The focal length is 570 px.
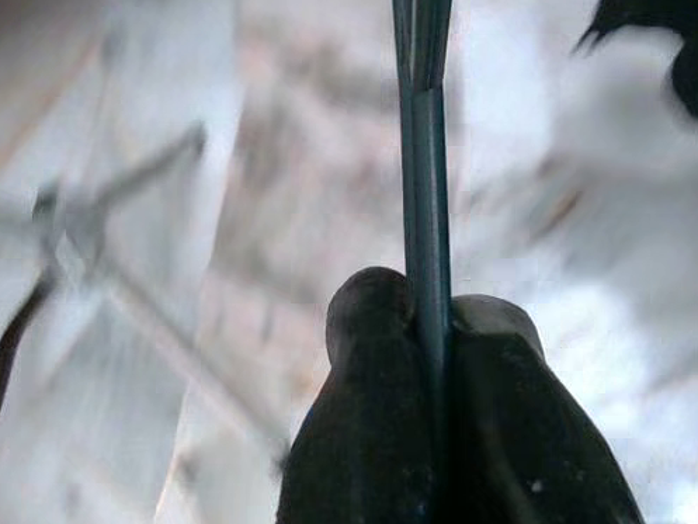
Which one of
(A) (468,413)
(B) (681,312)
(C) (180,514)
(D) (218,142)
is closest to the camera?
(A) (468,413)

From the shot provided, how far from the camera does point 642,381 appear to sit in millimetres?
623

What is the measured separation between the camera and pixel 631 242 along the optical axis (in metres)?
0.661

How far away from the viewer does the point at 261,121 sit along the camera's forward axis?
2.689 feet

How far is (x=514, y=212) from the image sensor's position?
0.703 m

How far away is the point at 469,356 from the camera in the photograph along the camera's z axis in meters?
0.070

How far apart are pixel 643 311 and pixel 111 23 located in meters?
0.849

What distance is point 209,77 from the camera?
0.848 metres

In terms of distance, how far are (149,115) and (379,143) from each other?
0.344 meters

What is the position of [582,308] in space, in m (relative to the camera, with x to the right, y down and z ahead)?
(0.275, 0.054, 0.658)

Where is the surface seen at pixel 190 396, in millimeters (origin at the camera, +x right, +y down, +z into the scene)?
(-204, 175, 753)

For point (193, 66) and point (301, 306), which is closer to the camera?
point (301, 306)

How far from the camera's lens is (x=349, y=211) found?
76.1 centimetres

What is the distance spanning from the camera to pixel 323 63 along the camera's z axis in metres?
0.816

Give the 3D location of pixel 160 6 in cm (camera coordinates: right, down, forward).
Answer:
(-27.9, -38.2, 88.5)

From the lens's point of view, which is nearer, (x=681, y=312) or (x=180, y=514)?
(x=681, y=312)

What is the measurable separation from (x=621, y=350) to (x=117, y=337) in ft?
2.128

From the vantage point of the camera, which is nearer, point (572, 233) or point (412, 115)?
point (412, 115)

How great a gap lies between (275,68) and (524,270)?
0.450 metres

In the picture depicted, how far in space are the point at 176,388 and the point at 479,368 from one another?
0.749 metres

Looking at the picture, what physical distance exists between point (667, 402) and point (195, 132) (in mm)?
691

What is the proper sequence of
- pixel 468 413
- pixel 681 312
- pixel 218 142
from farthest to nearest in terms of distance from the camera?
pixel 218 142
pixel 681 312
pixel 468 413

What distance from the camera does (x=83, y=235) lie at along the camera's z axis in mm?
472
